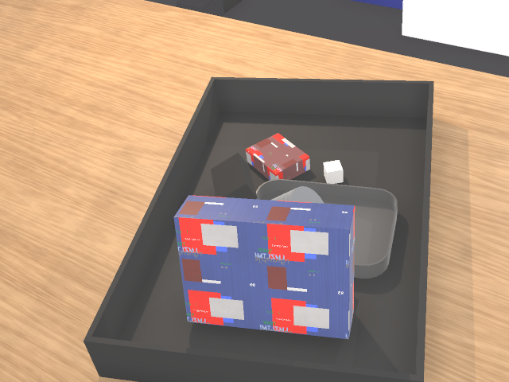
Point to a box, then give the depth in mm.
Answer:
(277,158), 1109 mm

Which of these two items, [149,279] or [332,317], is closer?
[332,317]

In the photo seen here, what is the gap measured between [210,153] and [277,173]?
0.160 metres

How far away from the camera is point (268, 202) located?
836 millimetres

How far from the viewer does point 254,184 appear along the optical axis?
1.112m

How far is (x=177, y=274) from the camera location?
0.976 meters

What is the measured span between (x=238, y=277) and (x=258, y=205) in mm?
93

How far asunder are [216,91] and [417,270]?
20.94 inches

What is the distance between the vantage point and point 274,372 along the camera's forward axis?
2.519 feet

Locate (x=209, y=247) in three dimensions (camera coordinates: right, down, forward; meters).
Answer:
(-0.055, 0.070, 0.826)

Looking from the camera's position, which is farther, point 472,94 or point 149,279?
point 472,94

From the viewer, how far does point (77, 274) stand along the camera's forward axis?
1.003 meters

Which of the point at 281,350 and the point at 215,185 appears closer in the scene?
the point at 281,350

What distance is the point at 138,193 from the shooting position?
1131 millimetres

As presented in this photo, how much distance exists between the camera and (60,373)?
0.871 metres

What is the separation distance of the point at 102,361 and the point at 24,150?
57.6 cm

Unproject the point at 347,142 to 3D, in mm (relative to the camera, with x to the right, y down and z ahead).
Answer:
(163, -84, 1168)

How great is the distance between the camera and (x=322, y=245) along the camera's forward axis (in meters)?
0.786

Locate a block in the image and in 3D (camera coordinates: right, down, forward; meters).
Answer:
(233, 179), at (-0.033, -0.018, 1.047)
